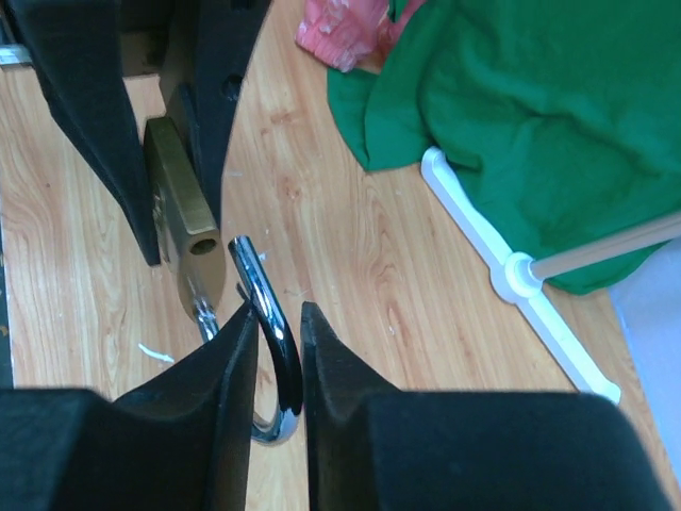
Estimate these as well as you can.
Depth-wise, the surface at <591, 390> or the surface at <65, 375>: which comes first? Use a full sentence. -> In the depth comparison of the surface at <591, 390> and the surface at <65, 375>, the closer one is the surface at <65, 375>.
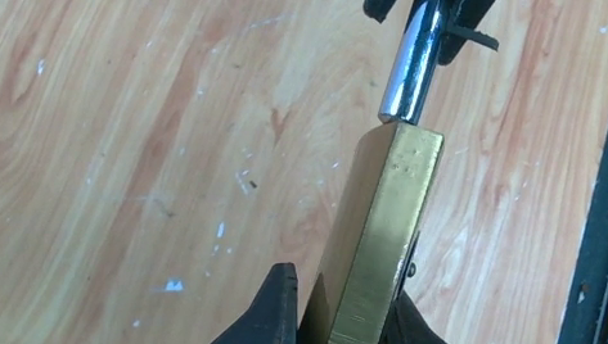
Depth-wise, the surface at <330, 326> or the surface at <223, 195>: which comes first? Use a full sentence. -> In the depth comparison of the surface at <330, 326> and the surface at <223, 195>, the closer one is the surface at <330, 326>.
